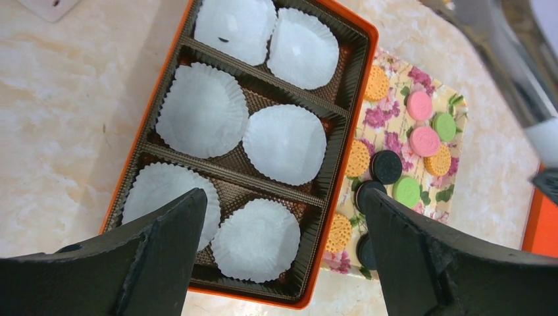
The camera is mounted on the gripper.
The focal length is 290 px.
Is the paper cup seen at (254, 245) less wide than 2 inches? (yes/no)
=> no
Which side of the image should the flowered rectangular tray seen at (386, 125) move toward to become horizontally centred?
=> left
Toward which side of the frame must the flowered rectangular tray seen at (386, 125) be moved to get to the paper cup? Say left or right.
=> left
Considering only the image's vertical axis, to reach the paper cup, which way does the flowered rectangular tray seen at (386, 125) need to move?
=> down
